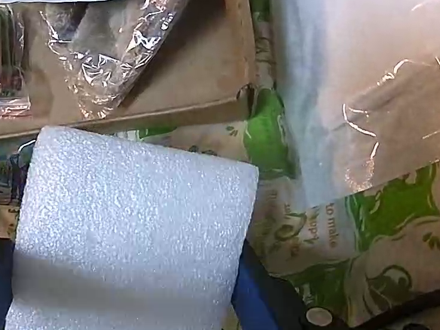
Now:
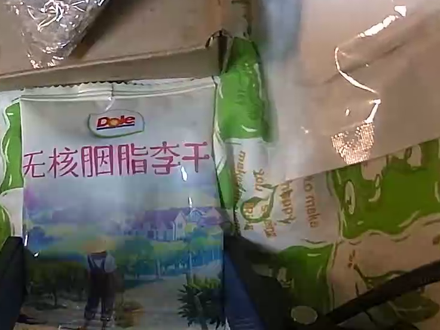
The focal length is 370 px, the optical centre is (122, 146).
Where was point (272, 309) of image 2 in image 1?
on the gripper
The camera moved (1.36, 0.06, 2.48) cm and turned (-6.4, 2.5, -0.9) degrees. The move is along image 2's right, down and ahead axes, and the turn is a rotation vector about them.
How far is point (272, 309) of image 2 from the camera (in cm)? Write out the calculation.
Same point in image 1: it moves with the camera, so can't triangulate
Depth by eye ≈ 7.6 cm
